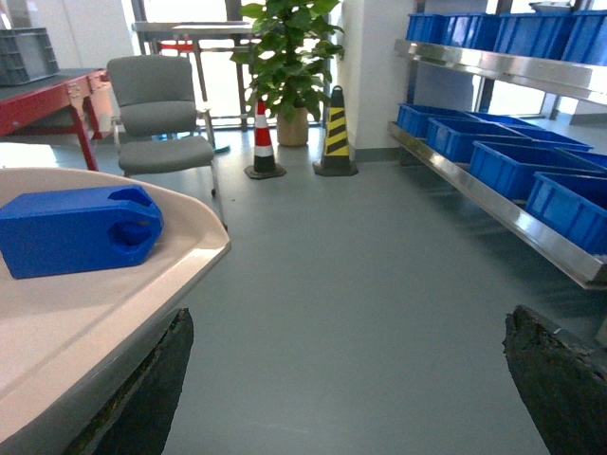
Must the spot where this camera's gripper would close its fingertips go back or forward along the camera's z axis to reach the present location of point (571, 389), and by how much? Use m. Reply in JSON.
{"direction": "back", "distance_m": 0.026}

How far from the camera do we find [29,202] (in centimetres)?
25.3

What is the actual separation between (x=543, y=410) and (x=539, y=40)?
1.821m

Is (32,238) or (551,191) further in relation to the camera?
(551,191)

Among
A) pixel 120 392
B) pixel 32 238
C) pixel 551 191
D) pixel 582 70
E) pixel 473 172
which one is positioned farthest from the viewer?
pixel 473 172

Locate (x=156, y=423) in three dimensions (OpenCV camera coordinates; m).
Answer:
(-0.033, 0.041, 0.081)

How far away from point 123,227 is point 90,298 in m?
0.051

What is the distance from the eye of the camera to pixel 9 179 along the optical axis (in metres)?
0.273

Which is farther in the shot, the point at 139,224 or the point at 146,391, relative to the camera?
the point at 139,224

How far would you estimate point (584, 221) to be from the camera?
4.322 ft

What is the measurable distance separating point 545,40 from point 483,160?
0.584 metres

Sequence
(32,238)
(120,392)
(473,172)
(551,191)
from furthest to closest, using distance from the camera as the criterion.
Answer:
(473,172) → (551,191) → (32,238) → (120,392)

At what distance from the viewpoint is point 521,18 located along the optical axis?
5.133ft

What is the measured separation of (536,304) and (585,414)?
1.838m

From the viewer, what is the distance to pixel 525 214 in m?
1.568

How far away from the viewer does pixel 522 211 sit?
158.8 centimetres

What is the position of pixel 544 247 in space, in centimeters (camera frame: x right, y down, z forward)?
(90.7, 5.2, 146.5)

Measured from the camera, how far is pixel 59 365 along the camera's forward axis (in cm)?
18.4

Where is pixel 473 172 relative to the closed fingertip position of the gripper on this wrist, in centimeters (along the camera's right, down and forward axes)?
(84.2, -34.9, 187.8)

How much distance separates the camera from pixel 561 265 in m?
1.390

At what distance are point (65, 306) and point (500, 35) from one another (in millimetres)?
2017

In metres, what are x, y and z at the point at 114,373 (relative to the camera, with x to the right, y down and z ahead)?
(-0.038, 0.027, 0.073)

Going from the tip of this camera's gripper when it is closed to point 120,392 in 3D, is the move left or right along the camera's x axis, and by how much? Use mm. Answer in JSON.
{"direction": "left", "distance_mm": 44}

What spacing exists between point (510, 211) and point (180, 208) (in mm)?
1679

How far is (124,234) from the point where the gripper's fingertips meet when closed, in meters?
0.211

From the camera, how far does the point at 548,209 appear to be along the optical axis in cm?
148.7

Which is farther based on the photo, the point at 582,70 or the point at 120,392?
the point at 582,70
